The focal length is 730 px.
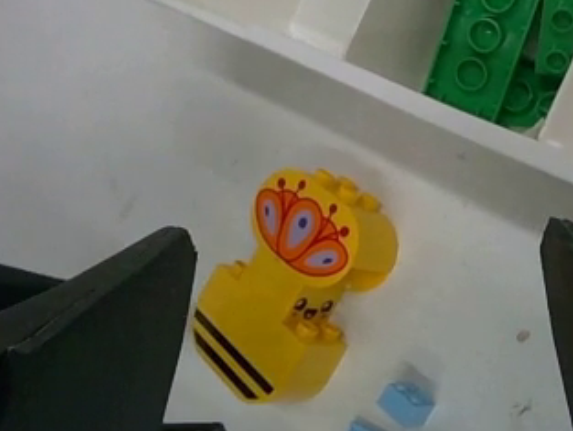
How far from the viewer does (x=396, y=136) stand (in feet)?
1.062

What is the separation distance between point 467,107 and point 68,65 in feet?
1.053

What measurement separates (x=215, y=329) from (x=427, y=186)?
0.113 meters

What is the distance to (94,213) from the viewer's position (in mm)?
456

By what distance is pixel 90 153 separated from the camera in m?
0.468

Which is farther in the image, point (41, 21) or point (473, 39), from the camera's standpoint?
point (41, 21)

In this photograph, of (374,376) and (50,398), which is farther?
(374,376)

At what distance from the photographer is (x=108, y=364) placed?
0.373ft

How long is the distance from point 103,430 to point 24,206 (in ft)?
1.377

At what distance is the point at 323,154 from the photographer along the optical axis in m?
0.349

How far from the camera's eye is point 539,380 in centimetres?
26.7

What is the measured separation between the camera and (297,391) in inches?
12.53

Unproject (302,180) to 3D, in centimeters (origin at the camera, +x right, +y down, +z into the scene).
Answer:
(0.8, -1.5, 31.4)

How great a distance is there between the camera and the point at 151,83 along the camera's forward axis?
44.3 cm

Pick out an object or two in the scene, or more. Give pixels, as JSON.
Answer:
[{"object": "white three-compartment tray", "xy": [354, 59]}]

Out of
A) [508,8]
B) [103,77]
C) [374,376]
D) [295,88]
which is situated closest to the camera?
[508,8]

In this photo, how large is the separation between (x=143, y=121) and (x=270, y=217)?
5.96 inches

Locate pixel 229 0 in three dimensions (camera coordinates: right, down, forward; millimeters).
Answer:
(-27, -102, 344)
